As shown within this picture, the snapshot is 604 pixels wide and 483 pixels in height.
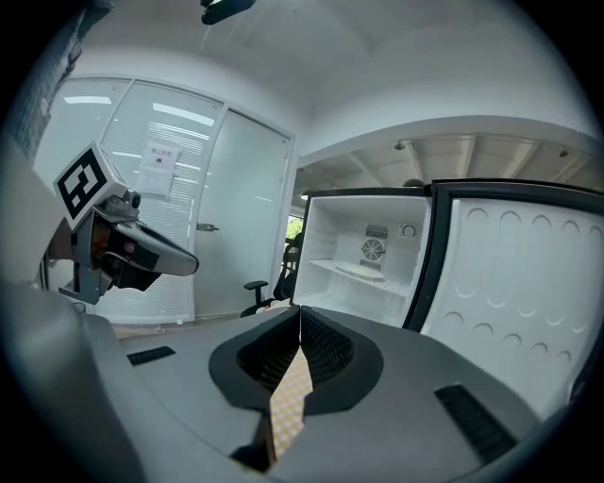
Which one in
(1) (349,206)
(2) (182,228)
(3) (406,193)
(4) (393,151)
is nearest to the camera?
(3) (406,193)

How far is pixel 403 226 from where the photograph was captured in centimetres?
45.6

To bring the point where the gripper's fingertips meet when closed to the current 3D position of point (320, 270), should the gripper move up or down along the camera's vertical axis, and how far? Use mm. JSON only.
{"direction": "down", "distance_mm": 82}

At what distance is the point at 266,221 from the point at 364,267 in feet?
4.568

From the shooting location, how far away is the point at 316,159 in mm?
1829

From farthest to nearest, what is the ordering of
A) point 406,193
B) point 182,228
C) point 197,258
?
point 197,258, point 182,228, point 406,193

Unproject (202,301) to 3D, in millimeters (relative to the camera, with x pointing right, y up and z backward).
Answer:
(-1082, -677, -1295)

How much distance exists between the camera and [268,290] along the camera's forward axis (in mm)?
1795

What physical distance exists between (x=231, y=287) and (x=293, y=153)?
1860 millimetres

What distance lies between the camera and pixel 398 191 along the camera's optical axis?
30.2 cm

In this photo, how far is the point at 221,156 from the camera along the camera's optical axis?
1.224m

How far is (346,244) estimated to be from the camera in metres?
0.623

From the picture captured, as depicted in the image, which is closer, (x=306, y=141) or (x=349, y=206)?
(x=349, y=206)

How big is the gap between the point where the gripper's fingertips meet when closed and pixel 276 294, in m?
1.352

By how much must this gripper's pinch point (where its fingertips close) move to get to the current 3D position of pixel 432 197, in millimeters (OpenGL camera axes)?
(264, 135, -112)

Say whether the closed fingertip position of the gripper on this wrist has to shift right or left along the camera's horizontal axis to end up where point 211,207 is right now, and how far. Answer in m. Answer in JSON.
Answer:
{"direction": "left", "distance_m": 0.891}

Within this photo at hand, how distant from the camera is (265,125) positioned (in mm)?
1442

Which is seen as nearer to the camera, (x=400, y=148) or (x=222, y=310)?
(x=222, y=310)

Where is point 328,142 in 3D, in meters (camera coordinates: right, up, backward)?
(0.317, 1.147, -1.502)

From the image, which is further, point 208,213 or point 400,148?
point 400,148

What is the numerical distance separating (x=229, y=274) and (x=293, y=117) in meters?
2.221

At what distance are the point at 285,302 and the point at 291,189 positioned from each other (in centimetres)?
150.8

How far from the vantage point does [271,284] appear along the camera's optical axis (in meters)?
1.802

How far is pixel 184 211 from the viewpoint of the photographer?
3.580 ft

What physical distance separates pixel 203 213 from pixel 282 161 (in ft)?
3.770

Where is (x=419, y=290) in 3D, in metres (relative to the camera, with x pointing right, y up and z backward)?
(0.229, -0.100, -0.225)

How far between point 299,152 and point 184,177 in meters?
1.452
